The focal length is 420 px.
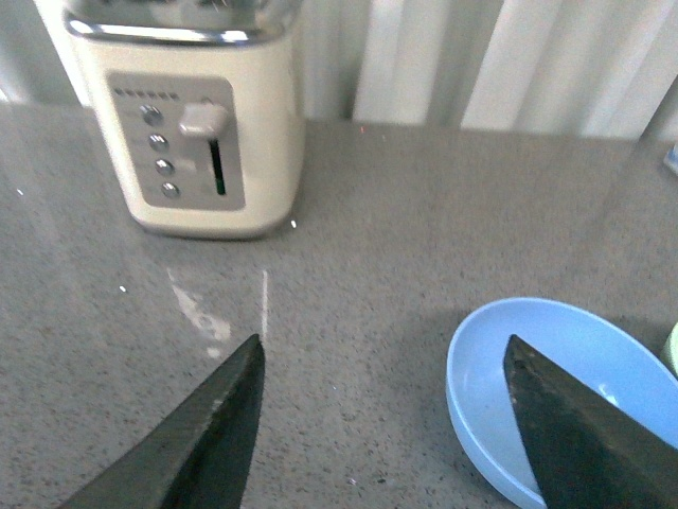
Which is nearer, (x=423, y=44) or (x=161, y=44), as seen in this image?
(x=161, y=44)

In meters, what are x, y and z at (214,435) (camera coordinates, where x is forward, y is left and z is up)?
(0.070, 0.021, -0.029)

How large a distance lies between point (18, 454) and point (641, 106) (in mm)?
755

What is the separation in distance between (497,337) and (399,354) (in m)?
0.070

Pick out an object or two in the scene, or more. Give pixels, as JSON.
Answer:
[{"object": "blue bowl", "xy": [483, 390]}]

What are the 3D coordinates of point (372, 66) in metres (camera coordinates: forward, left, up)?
(0.539, -0.043, 0.249)

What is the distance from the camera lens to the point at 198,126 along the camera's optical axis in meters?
0.283

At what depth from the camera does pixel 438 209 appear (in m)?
0.453

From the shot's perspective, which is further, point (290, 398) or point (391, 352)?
point (391, 352)

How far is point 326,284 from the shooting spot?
1.180 feet

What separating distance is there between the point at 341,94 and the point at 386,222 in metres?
0.246

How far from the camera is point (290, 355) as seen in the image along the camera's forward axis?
30.5 centimetres

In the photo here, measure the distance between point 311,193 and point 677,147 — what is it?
529mm

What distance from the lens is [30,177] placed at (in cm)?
45.5

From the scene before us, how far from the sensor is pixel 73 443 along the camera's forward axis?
250 mm

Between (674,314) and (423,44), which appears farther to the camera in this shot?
(423,44)

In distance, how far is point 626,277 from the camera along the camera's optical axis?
0.392 metres

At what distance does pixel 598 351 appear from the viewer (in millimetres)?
271
